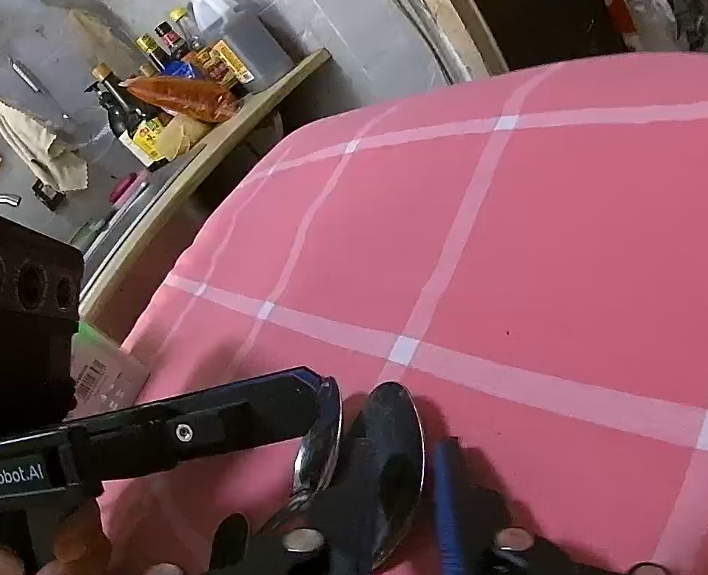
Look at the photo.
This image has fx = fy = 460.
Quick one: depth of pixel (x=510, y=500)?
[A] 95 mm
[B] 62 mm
A
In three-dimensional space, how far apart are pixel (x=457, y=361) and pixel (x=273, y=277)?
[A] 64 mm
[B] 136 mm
B
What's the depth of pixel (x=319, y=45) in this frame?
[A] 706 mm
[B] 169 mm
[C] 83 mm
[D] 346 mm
A
